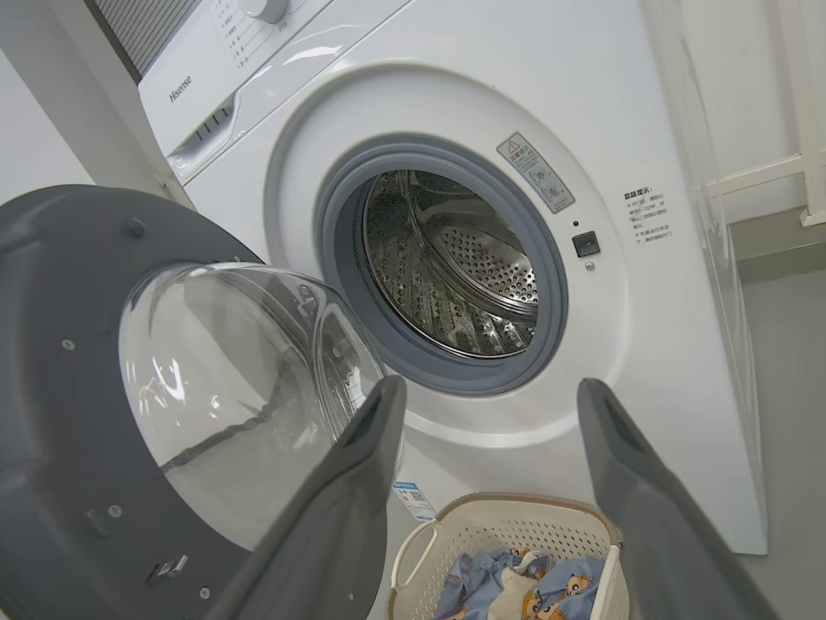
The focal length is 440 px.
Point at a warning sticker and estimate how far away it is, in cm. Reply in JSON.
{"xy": [517, 149], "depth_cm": 37.9}
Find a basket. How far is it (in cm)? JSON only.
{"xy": [489, 521], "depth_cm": 65.4}
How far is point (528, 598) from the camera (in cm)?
53.9
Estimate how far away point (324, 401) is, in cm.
40.5
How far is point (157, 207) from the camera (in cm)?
35.7
